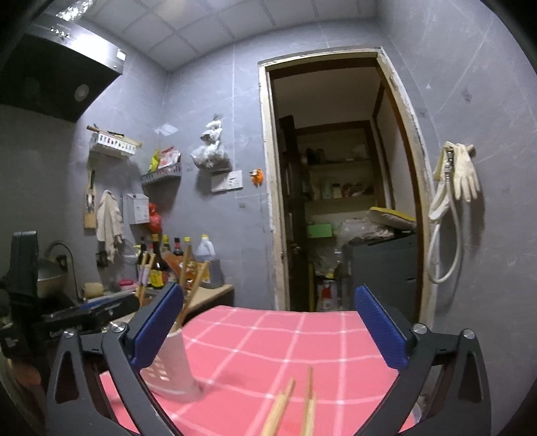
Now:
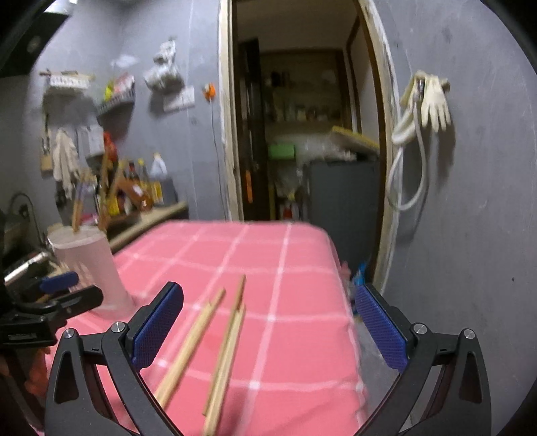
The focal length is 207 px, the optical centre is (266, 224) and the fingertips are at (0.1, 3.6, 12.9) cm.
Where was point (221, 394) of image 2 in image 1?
out of view
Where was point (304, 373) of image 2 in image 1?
out of view
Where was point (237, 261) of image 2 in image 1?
[301, 353]
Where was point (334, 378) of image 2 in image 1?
out of view
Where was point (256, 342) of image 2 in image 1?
[331, 424]
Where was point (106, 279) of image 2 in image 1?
[176, 368]
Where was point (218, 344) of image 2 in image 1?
[298, 428]
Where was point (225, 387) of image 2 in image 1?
out of view
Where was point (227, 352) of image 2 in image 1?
[307, 434]
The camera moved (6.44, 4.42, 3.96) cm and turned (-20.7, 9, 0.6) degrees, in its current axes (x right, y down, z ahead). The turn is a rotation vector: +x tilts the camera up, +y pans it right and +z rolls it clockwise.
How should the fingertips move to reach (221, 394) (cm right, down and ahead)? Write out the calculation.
Match in image 1: out of view, so can't triangulate
Estimated depth ≈ 13.7 cm
Right of the camera ≈ -4.2 cm
Down from the camera ≈ 15.6 cm
Offset = (right, down, depth) - fingertips = (-4.2, 15.6, 13.7) - (0.1, 3.6, 12.9) = (-4.3, 12.0, 0.8) cm
Would closing now pinch that exact spot? no
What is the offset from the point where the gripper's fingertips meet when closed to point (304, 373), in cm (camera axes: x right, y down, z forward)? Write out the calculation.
Match in image 1: out of view, so can't triangulate
Estimated depth ≈ 16.1 cm
Right of the camera ≈ 3.7 cm
Down from the camera ≈ 14.6 cm
Offset = (right, down, depth) - fingertips = (3.7, 14.6, 16.1) - (0.1, 3.6, 12.9) = (3.6, 11.0, 3.2) cm
Would closing now pinch that exact spot? no
